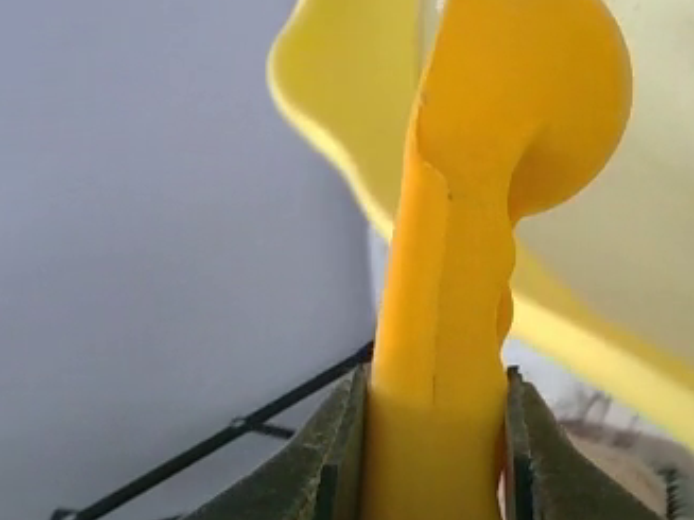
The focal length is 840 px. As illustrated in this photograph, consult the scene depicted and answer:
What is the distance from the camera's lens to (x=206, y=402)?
2.576 ft

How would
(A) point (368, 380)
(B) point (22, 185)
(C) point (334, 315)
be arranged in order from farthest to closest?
(C) point (334, 315) > (B) point (22, 185) > (A) point (368, 380)

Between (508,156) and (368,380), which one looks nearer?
(368,380)

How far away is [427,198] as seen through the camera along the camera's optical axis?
0.155m

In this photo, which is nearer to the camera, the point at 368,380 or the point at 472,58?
the point at 368,380

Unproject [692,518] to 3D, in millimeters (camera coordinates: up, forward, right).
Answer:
(-100, 303, 133)

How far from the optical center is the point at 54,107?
0.734 meters

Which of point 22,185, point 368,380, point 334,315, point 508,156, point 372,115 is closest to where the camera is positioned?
point 368,380

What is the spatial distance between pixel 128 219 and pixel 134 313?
0.082 m

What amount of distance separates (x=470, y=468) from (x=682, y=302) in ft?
0.896

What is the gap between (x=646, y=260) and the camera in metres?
0.381

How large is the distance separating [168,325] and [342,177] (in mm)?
210

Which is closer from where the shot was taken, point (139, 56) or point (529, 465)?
point (529, 465)

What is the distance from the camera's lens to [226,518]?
0.090 metres

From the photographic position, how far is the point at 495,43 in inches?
6.62

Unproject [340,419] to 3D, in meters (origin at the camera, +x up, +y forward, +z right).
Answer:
(-0.024, 0.124, -0.001)

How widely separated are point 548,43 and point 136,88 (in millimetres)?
630

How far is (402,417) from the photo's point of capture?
0.413ft

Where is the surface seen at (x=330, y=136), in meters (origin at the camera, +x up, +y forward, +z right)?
(0.051, 0.351, -0.006)

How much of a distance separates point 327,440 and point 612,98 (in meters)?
0.106

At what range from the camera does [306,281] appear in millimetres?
807

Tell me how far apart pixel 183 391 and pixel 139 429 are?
0.164 ft

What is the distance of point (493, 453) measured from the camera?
0.121m
